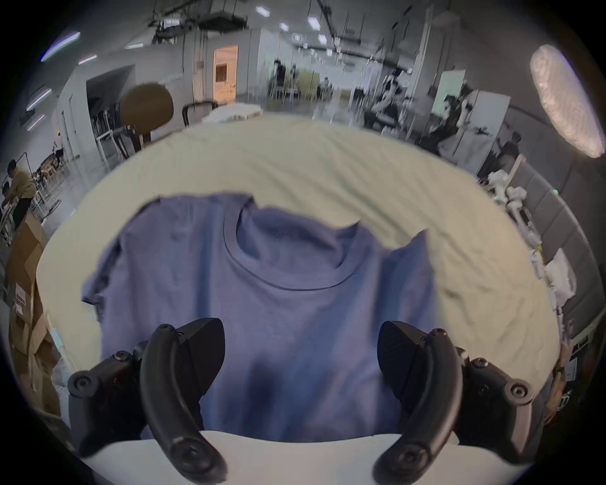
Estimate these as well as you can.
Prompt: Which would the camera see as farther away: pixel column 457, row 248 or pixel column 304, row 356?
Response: Pixel column 457, row 248

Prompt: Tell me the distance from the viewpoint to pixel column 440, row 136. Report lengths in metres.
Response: 1.783 metres

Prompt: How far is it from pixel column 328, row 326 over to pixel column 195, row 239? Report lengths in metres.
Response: 0.177 metres

